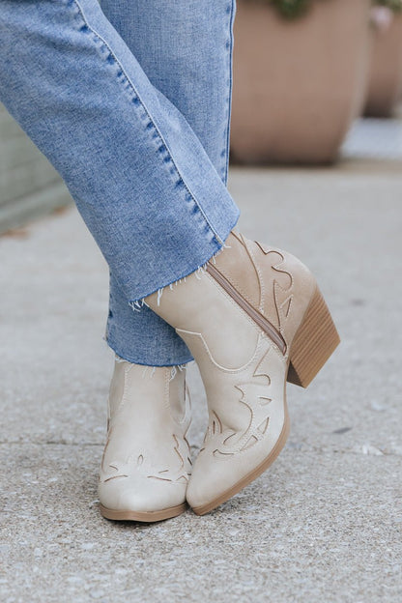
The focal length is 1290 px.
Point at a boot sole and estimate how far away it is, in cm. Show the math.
Location: (251, 473)
Endpoints: (196, 514), (289, 430)
Apparent size = √((289 - 196)² + (514 - 430)²) = 125 px
Physical size ≈ 12.6 cm
Distance from the camera = focal length × physical size / apparent size = 1290 × 12.6 / 125 = 130.0 cm
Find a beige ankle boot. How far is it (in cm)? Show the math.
Location: (247, 357)
Endpoints: (228, 498), (261, 244)
Apparent size = √((261 - 228)² + (498 - 244)²) = 256 px
Physical size ≈ 25.8 cm
Distance from the camera = focal length × physical size / apparent size = 1290 × 25.8 / 256 = 130.0 cm
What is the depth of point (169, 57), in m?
1.270
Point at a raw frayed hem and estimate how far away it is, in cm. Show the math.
Location: (177, 282)
Endpoints: (132, 309), (229, 248)
Apparent size = √((229 - 132)² + (309 - 248)²) = 115 px
Physical size ≈ 11.2 cm
Distance from the camera = focal length × physical size / apparent size = 1290 × 11.2 / 115 = 125.6 cm
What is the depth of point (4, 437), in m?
1.516
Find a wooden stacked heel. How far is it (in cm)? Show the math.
Location: (312, 342)
Endpoints: (300, 385), (319, 290)
Apparent size = √((319 - 300)² + (385 - 290)²) = 97 px
Physical size ≈ 10.2 cm
Distance from the camera = focal length × physical size / apparent size = 1290 × 10.2 / 97 = 135.6 cm
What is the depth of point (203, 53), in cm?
127.5
